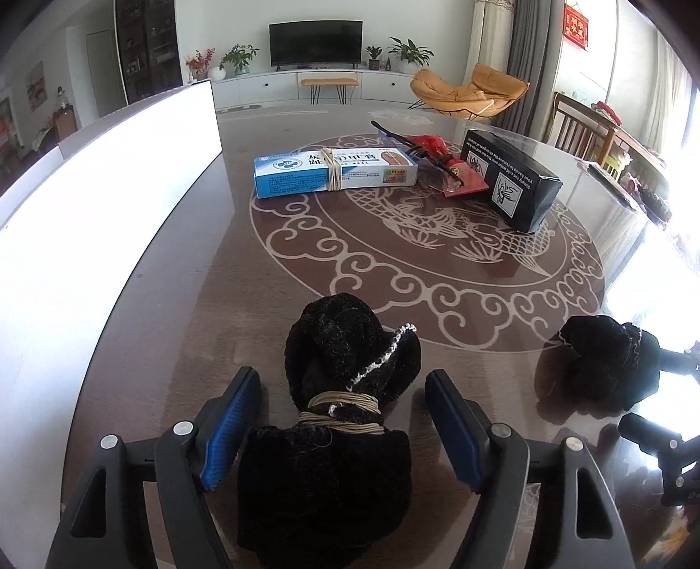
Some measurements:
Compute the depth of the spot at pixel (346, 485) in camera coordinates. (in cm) ~6.4 cm.
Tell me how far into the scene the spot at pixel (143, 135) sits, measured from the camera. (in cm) ~14.6 cm.
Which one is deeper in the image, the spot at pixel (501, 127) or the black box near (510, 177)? The spot at pixel (501, 127).
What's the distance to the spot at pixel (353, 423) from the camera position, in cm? ~8.1 cm.
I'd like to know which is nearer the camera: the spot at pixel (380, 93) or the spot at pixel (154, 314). The spot at pixel (154, 314).
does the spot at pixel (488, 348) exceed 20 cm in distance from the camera Nope.
